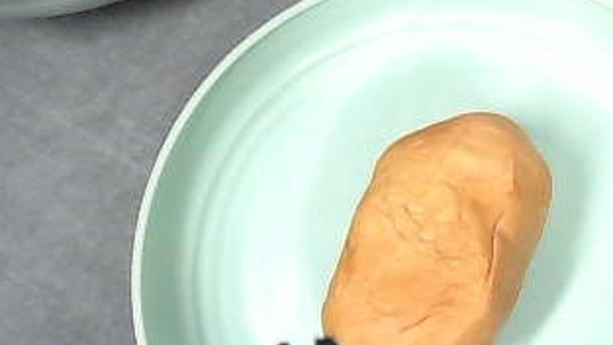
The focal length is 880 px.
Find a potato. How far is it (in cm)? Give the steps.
Location: (449, 218)
Edge pixels: (353, 223), (520, 286)
Size in the image = √((520 - 353)² + (286 - 223)²) = 178 px
Actual size ≈ 5.0 cm
Depth = focal length × actual size / size in the image = 880 × 5.0 / 178 = 24.7 cm
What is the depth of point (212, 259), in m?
0.310
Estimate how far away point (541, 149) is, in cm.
29.8
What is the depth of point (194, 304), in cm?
30.4
